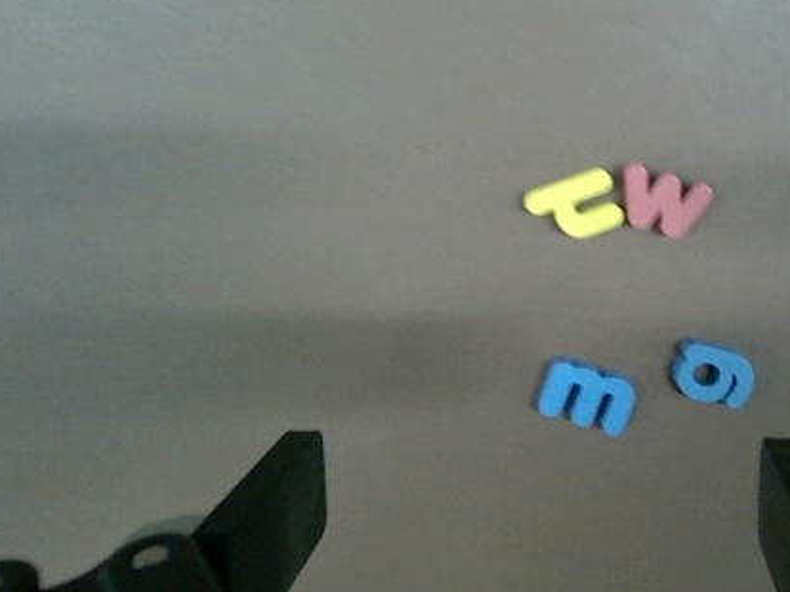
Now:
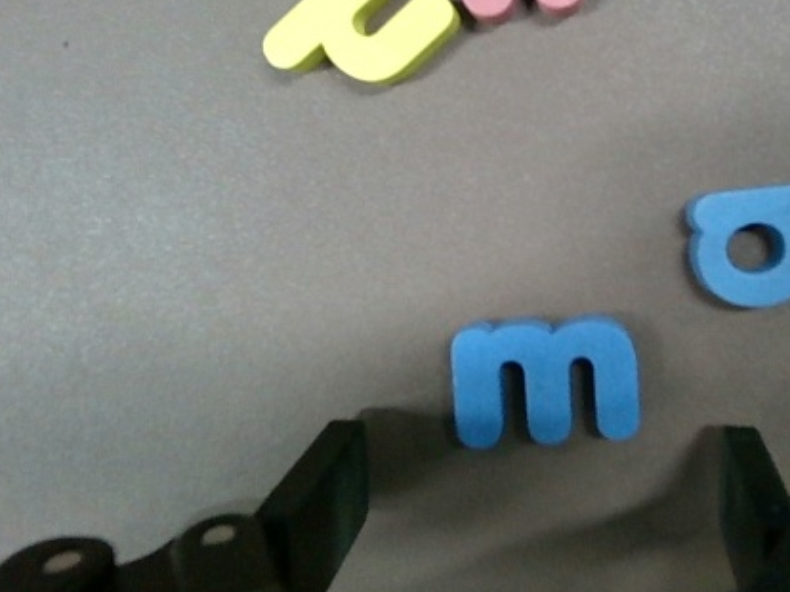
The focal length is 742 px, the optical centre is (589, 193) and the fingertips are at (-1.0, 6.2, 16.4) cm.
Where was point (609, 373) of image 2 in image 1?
[618, 405]
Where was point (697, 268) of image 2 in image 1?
[677, 372]
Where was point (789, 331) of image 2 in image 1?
[704, 415]
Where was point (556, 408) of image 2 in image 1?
[589, 411]
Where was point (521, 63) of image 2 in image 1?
[640, 250]
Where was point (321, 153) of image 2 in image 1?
[530, 255]
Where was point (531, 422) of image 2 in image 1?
[574, 413]
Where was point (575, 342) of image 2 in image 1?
[609, 386]
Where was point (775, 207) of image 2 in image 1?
[723, 360]
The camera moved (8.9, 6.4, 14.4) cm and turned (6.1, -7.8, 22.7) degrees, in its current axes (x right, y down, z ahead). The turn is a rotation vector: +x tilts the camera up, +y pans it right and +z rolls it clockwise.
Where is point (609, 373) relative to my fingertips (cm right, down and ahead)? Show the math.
Match in image 1: (618, 405)
Lens distortion: small
Without the rotation = (618, 405) rotated by (-6.1, 7.8, -22.7) degrees = (822, 447)
Disparity in x = 822 - 609 = 213 px
Pixels from centre = 822 - 589 = 233 px
Depth = (focal length * move right - pixels from centre * move ahead) / disparity = (742 * 8.9 - 233 * 14.4) / 213 = (6603.8 - 3355.2) / 213 = 3248.6 / 213 = 15.3 cm
Right of the camera = (x - centre x) * depth / focal length = (609 - 589) * 15.3 / 742 = 0.4 cm
Down from the camera = (y - centre y) * depth / focal length = (373 - 193) * 15.3 / 742 = 3.7 cm
From the fingertips = (right, down, depth) - fingertips = (0.4, 3.7, 15.3) - (-1.0, 6.2, 16.4) = (1.4, -2.5, -1.1) cm
Is that point where the fingertips would close? no
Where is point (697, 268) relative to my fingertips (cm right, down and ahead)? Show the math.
Match in image 1: (677, 372)
Lens distortion: small
Without the rotation = (677, 372) rotated by (-6.1, 7.8, -22.7) degrees = (867, 391)
Disparity in x = 867 - 697 = 170 px
Pixels from centre = 867 - 589 = 278 px
Depth = (focal length * move right - pixels from centre * move ahead) / disparity = (742 * 8.9 - 278 * 14.4) / 170 = (6603.8 - 4003.2) / 170 = 2600.6 / 170 = 15.3 cm
Right of the camera = (x - centre x) * depth / focal length = (697 - 589) * 15.3 / 742 = 2.2 cm
Down from the camera = (y - centre y) * depth / focal length = (268 - 193) * 15.3 / 742 = 1.5 cm
From the fingertips = (right, down, depth) - fingertips = (2.2, 1.5, 15.3) - (-1.0, 6.2, 16.4) = (3.2, -4.7, -1.1) cm
Is that point where the fingertips would close? no
